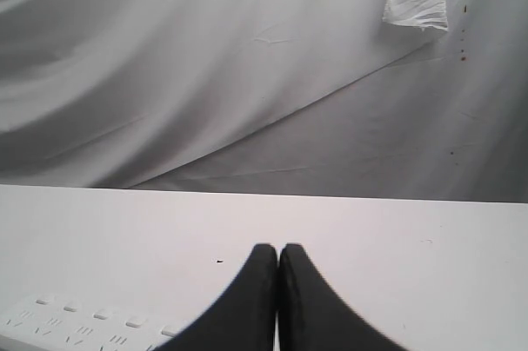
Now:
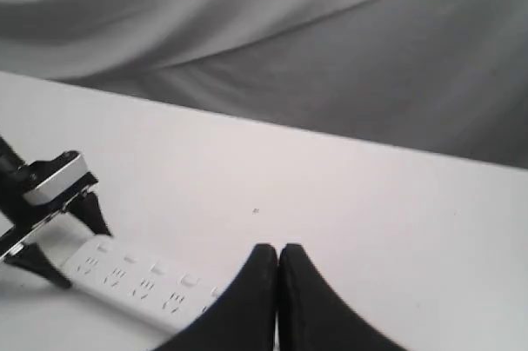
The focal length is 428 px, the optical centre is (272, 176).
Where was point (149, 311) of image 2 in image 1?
out of view
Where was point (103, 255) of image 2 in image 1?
[40, 307]
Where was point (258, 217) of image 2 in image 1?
[223, 270]
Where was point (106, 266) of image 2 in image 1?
[40, 317]
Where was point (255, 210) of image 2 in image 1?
[219, 261]
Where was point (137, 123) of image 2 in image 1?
[102, 208]
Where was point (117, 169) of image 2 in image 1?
[74, 243]
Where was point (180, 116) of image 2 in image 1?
[148, 199]
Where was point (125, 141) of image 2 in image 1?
[87, 221]
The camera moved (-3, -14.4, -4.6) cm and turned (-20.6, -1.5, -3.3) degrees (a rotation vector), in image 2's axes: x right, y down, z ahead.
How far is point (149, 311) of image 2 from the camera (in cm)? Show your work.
In image 1: out of view, so can't triangulate
Depth by eye ~ 47.0 cm
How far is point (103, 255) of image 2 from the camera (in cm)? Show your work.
In image 1: (40, 307)
Lens distortion: small
Without the rotation = (40, 307) rotated by (20.6, 1.5, 3.3) degrees = (60, 136)
Parallax in y = 136 - 255 = -119 px
Pixels from centre = 136 - 176 = -40 px
Depth = (focal length * move down - pixels from centre * move ahead) / parallax = (428 * (-14.4) - (-40) * (-4.6)) / (-119) = (-6163.2 - 184) / (-119) = -6347.2 / (-119) = 53.3 cm
